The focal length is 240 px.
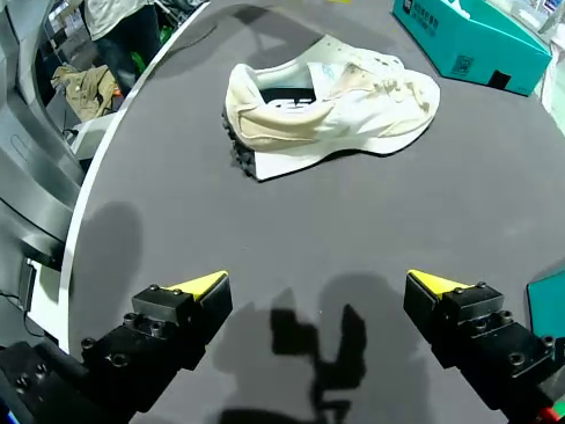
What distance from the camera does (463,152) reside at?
0.27m

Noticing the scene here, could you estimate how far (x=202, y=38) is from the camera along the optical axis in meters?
0.48

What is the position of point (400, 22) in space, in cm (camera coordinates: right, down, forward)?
(30.2, -51.2, 46.1)

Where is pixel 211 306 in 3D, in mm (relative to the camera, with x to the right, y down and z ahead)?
(-29, 38, 92)

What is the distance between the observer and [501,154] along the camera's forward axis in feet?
0.85

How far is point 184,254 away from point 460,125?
1.385ft

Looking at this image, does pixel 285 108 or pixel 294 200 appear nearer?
pixel 285 108

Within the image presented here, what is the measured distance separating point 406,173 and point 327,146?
0.340 feet

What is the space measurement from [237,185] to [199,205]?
5.1cm

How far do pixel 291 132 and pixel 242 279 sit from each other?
5.98 inches

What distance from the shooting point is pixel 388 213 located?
248 mm

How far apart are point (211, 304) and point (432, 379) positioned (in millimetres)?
228

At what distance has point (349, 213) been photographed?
253mm

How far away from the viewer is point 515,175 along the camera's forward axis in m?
0.24

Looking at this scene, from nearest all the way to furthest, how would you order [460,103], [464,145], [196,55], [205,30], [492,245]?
[492,245], [464,145], [460,103], [196,55], [205,30]

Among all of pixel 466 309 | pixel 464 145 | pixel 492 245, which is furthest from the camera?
pixel 464 145

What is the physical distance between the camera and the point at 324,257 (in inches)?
9.33

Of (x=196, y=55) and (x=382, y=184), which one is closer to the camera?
(x=382, y=184)

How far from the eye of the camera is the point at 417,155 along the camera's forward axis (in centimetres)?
27.4

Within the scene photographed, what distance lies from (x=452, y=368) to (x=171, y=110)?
52.1 centimetres

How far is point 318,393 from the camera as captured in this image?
181 millimetres

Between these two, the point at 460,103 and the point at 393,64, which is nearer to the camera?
the point at 393,64

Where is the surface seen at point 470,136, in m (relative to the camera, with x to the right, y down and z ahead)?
(0.284, -0.111, 0.280)
